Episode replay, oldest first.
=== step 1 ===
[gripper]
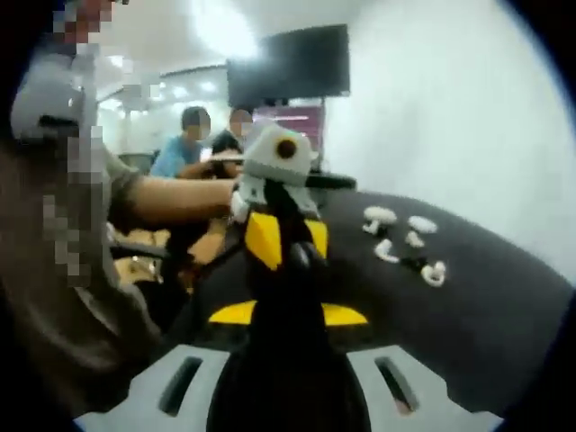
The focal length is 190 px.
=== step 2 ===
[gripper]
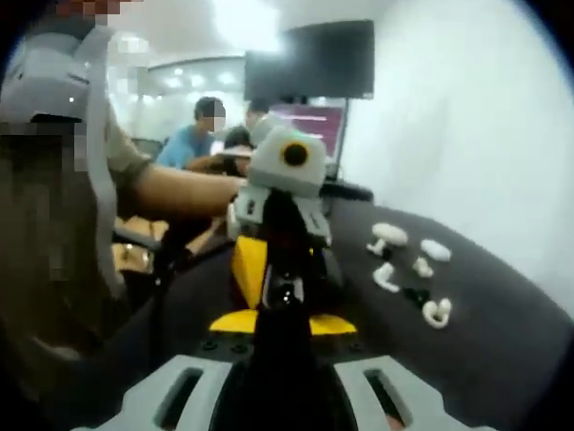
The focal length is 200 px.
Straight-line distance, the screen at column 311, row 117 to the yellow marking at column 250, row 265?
0.785 meters
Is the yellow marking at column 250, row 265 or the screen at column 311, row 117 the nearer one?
The yellow marking
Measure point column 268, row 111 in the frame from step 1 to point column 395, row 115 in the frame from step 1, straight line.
0.685 meters
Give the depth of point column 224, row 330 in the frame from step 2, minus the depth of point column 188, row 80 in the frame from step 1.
-2.026 meters
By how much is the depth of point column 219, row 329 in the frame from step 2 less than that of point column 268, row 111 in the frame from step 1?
0.736 meters
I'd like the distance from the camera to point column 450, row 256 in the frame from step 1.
0.195 meters
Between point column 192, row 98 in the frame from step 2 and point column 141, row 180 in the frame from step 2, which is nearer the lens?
Point column 141, row 180 in the frame from step 2
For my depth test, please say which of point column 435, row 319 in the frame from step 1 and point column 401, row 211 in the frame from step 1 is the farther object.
Point column 401, row 211 in the frame from step 1
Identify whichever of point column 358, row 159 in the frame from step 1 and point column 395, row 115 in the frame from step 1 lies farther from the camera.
Point column 358, row 159 in the frame from step 1
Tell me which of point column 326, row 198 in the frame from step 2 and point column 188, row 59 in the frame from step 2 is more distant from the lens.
Point column 188, row 59 in the frame from step 2
